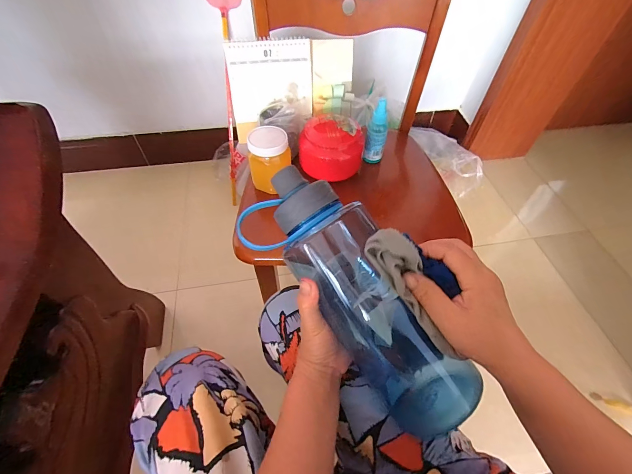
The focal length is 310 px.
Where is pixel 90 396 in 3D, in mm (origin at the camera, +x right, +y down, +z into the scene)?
(-372, 263, 508)

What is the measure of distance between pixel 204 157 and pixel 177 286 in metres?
0.590

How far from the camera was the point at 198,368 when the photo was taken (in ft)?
1.198

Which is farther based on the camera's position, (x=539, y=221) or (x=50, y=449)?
(x=539, y=221)

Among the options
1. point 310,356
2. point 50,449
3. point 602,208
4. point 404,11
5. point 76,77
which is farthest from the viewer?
point 602,208

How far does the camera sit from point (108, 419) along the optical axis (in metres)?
0.539

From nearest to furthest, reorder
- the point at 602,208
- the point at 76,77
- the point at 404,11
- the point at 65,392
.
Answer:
1. the point at 65,392
2. the point at 404,11
3. the point at 76,77
4. the point at 602,208

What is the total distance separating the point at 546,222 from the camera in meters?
1.156

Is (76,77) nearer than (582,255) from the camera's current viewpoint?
Yes

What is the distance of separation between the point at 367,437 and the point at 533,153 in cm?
186.1

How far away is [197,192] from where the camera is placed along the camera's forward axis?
1.151m

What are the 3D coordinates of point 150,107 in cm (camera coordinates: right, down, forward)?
(-58.6, -45.8, 108.9)

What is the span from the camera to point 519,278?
3.278ft

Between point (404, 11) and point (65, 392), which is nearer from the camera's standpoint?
point (65, 392)

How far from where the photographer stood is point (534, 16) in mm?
906

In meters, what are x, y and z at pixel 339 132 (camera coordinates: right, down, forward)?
(0.044, -0.194, 0.570)

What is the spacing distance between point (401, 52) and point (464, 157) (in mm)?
418

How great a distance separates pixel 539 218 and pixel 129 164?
1571mm

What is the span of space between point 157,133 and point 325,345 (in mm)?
1156

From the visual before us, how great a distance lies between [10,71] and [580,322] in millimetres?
1707

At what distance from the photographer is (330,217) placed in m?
0.338

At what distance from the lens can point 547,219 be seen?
3.797 ft

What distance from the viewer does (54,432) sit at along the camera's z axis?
0.427 m
